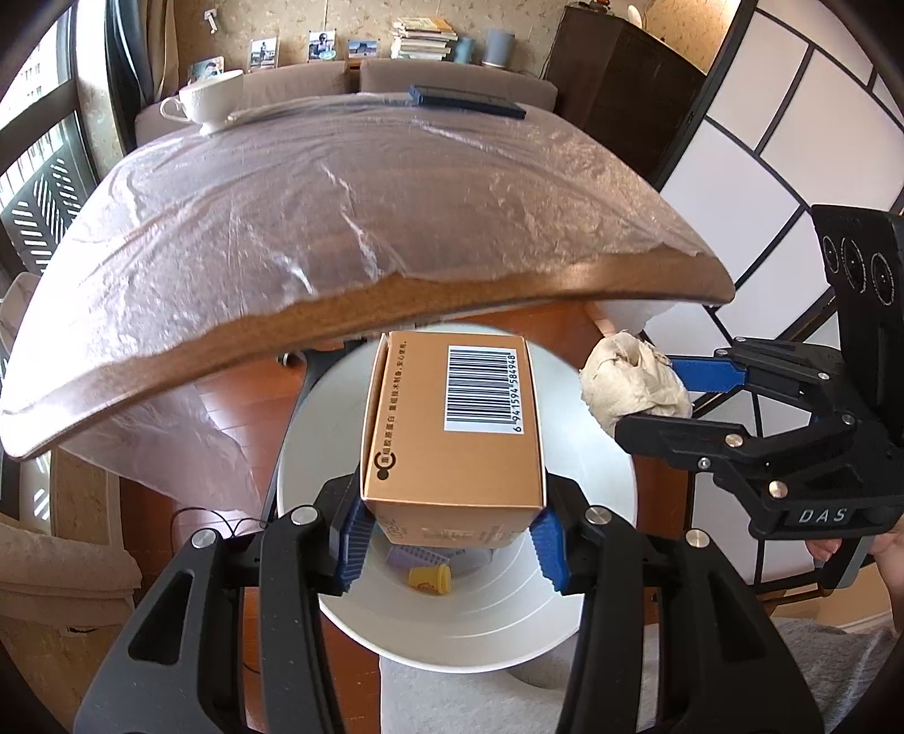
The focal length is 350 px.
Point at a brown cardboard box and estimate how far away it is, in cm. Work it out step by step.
Location: (450, 452)
Edges: (363, 438), (539, 440)
Size in the image = √((539 - 363)² + (440 - 438)²) = 176 px
True size ≈ 4.5 cm
Depth = focal length · true size / size in the image = 350 · 4.5 / 176 = 8.9 cm
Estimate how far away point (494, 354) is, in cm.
10.3
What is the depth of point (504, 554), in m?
0.374
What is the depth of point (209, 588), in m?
0.047
